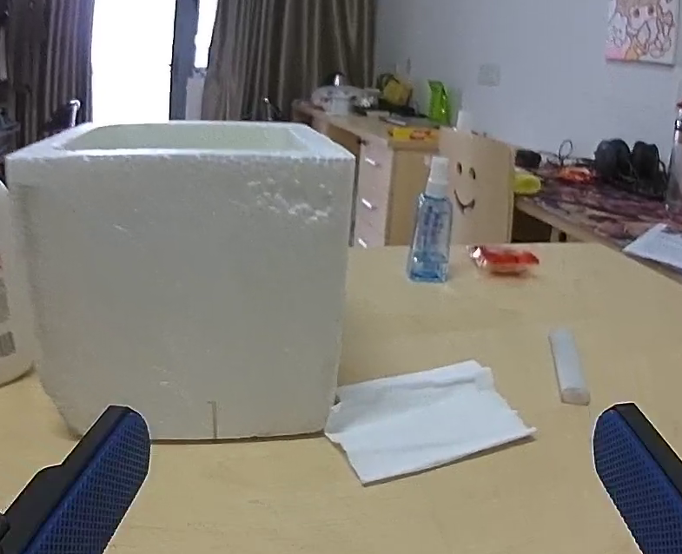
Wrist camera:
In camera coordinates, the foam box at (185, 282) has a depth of 25 centimetres.
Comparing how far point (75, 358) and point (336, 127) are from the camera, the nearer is point (75, 358).
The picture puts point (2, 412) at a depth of 28 centimetres.
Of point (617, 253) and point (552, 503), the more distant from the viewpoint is point (617, 253).
